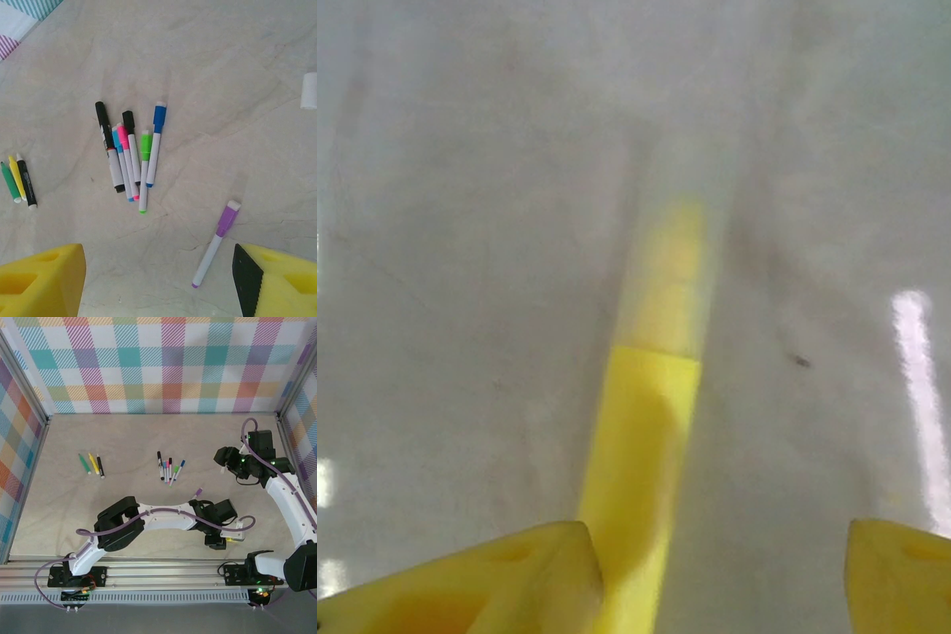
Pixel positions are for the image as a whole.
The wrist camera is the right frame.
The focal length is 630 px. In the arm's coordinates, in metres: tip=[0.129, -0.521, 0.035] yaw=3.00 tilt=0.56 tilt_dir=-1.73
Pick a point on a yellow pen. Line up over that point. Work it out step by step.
Yellow pen: at (637, 462)
Spot straight below the gripper: (715, 533)
Gap right in the image ≈ -0.012 m
Gap up in the image ≈ 0.012 m
Image right, in the arm's axes = (cos(yaw), sin(yaw)) = (cos(3.00), sin(3.00)) = (-0.990, 0.141)
Image up, in the arm's axes = (-sin(yaw), cos(yaw)) = (-0.141, -0.990)
Move = gap right * image right + gap up * image up = -0.012 * (-0.990, 0.141) + 0.012 * (-0.141, -0.990) = (0.010, -0.014) m
Target = tip + move = (0.129, -0.521) + (0.010, -0.014) = (0.139, -0.535) m
Length of the move = sqrt(0.010^2 + (-0.014)^2) = 0.017 m
Lined up already (within 0.02 m)? 0.017 < 0.02, so yes
